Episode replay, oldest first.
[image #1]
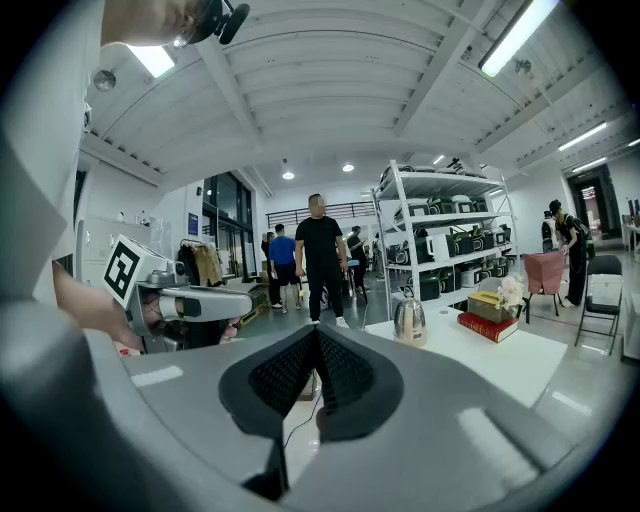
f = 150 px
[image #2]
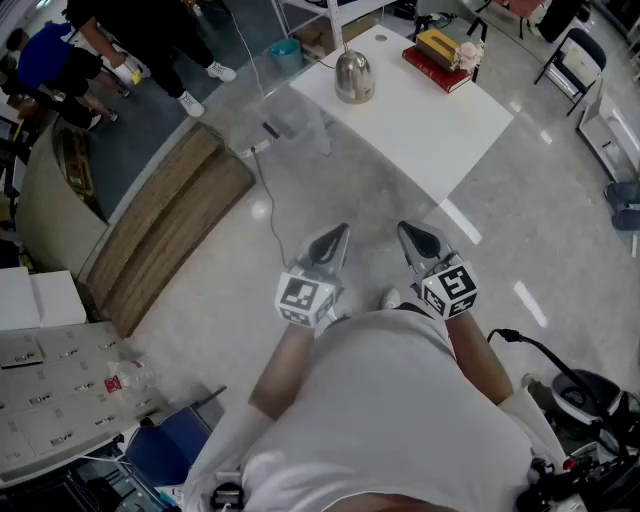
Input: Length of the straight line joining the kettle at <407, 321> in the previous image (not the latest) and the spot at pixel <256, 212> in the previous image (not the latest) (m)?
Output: roughly 7.01 m
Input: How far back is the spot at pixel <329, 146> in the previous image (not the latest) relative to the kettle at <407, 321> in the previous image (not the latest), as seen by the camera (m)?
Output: roughly 1.22 m
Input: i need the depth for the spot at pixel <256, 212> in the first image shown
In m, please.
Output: roughly 6.49 m
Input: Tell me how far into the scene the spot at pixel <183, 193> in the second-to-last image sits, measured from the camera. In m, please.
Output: roughly 2.41 m
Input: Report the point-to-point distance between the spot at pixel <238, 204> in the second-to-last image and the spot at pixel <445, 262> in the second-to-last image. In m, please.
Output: roughly 6.53 m
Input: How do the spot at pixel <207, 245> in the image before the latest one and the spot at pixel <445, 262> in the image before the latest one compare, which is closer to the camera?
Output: the spot at pixel <445, 262> in the image before the latest one
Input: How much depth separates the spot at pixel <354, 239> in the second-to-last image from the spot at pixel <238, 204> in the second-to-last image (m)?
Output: roughly 2.14 m
